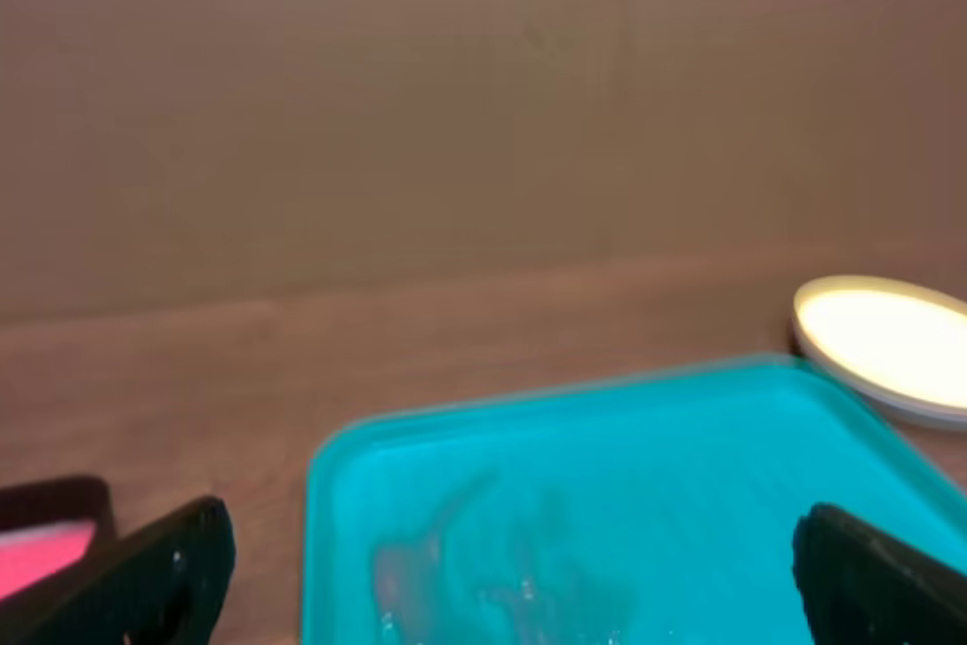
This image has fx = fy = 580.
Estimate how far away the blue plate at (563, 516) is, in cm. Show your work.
Real span ≈ 42.3 cm
Opposite edges: (308, 506), (964, 497)
Span in pixels = sqrt((964 - 308)^2 + (506 - 497)^2) = 656 px
Distance = focal length * real span / span in pixels = 580 * 42.3 / 656 = 37.4 cm
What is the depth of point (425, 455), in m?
0.41
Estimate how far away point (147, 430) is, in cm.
43.0
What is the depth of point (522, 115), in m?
0.59
